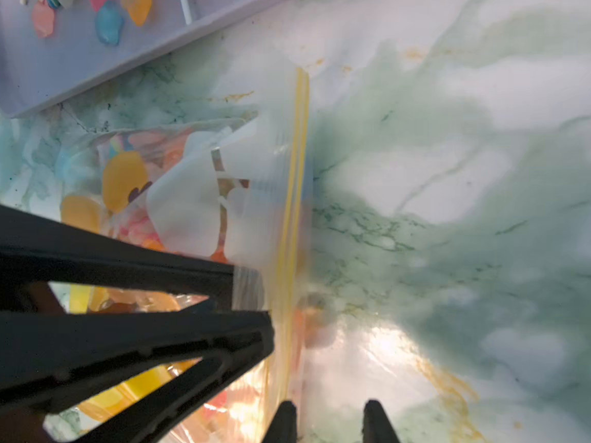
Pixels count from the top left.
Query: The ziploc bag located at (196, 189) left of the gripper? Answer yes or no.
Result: yes
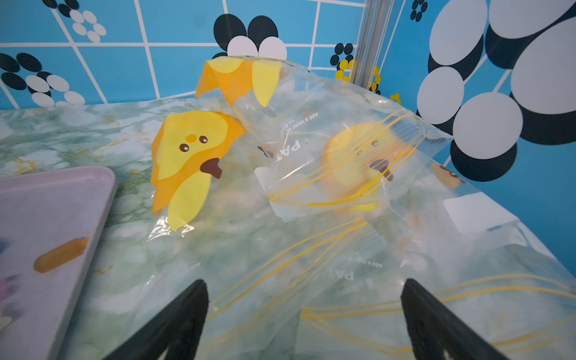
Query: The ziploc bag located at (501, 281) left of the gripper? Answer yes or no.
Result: no
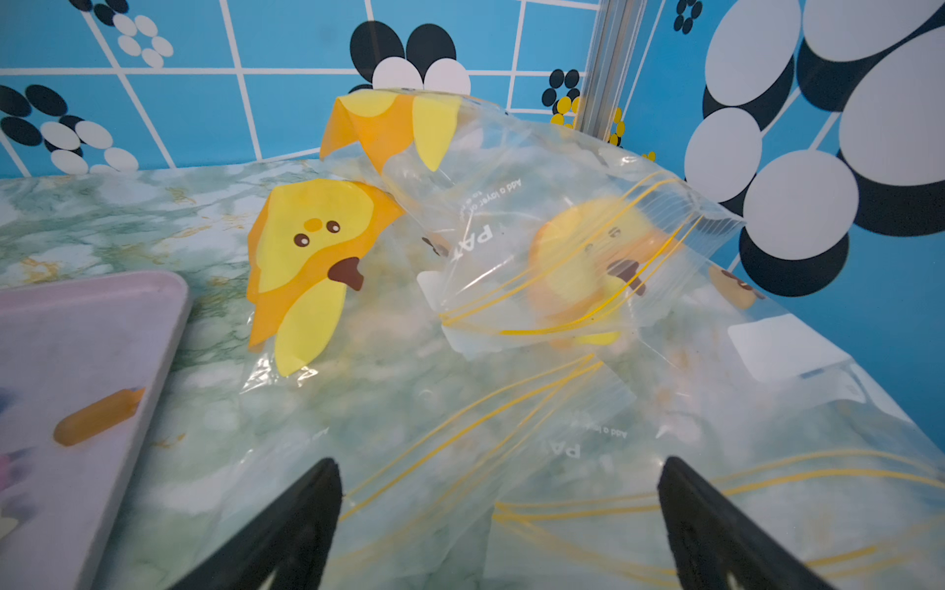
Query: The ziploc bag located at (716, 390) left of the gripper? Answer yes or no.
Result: no
